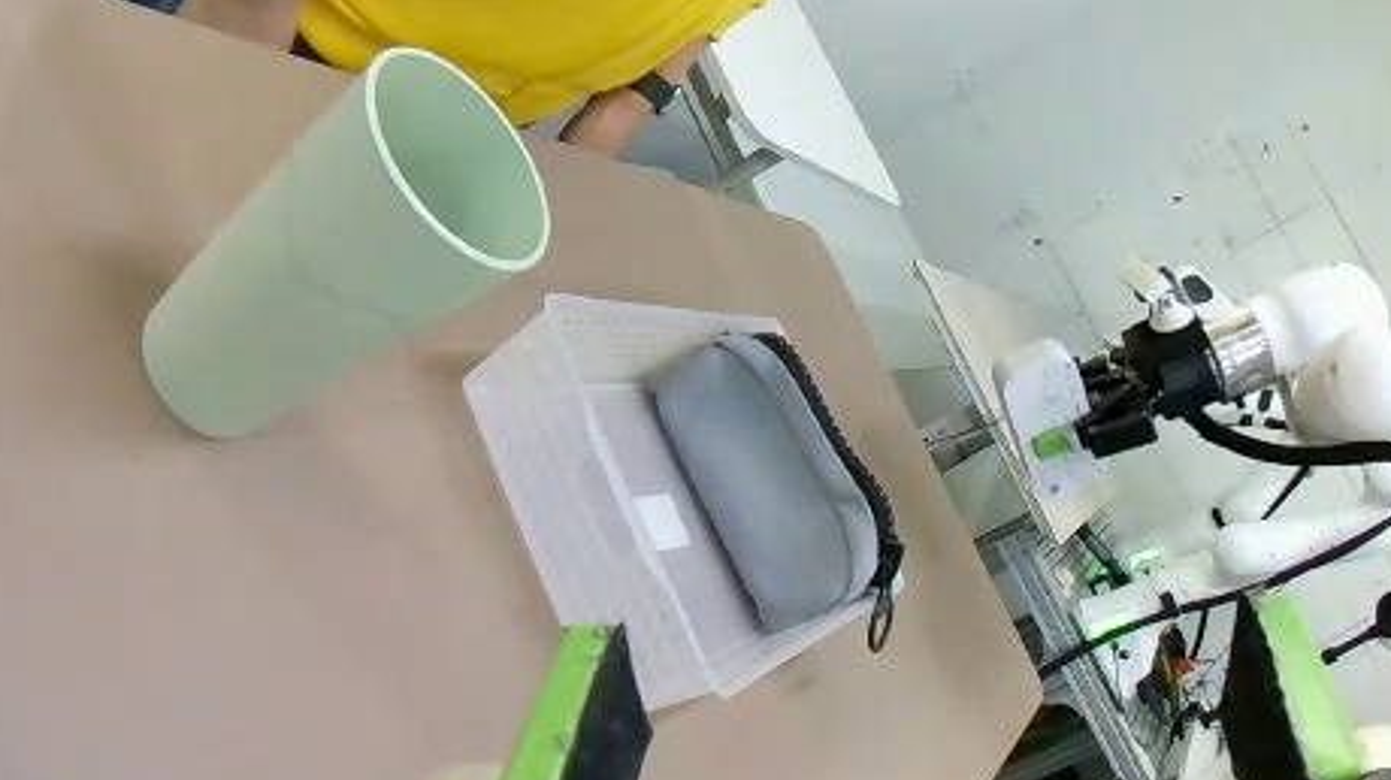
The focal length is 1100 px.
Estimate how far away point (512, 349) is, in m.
0.532
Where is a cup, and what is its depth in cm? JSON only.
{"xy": [403, 207], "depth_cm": 31.7}
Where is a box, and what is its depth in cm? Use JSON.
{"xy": [618, 533], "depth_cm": 50.2}
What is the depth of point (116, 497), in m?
0.332
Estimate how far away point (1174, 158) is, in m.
3.337
